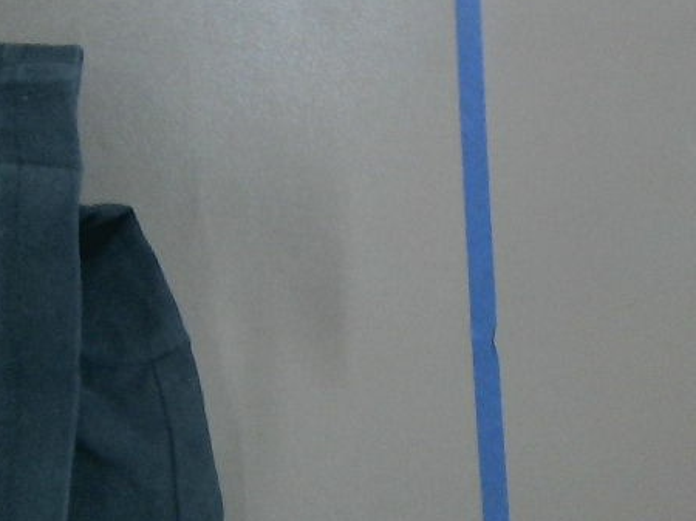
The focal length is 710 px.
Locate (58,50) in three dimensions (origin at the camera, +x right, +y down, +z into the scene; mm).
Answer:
(-86, -63, 208)

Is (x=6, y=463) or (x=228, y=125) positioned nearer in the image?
(x=6, y=463)

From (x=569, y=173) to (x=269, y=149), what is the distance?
11.3 centimetres

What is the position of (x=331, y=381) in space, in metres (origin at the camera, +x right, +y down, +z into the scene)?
(-0.006, 0.041, 0.242)

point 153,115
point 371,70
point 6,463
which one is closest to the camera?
point 6,463

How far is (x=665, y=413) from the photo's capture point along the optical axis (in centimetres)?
27.4

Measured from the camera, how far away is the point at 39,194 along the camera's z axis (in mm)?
199

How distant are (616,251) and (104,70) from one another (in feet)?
0.635

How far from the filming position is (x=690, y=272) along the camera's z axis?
28.0 cm

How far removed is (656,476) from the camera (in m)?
0.271

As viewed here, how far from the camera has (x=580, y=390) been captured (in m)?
0.265

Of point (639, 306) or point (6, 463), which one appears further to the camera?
point (639, 306)

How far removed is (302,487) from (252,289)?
6.7 cm

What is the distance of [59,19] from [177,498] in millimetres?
156

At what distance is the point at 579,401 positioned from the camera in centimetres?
26.5

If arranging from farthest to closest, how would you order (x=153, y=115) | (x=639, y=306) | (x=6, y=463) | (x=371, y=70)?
(x=639, y=306), (x=371, y=70), (x=153, y=115), (x=6, y=463)

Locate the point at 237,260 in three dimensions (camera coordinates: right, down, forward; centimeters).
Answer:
(-3.7, 0.0, 23.5)

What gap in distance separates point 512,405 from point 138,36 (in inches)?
7.11

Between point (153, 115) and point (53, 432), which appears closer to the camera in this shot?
point (53, 432)

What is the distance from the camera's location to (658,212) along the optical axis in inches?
10.96

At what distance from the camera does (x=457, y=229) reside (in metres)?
0.257

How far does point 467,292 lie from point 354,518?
8.7 cm

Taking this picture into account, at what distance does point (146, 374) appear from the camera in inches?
8.46
